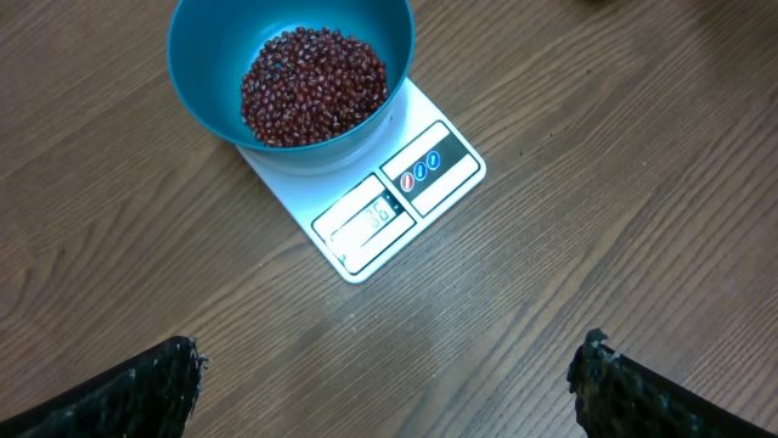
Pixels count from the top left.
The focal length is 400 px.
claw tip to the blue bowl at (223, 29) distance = 12 in
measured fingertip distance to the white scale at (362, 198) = 9 in
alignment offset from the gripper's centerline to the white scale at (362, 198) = left 1 in and down 2 in
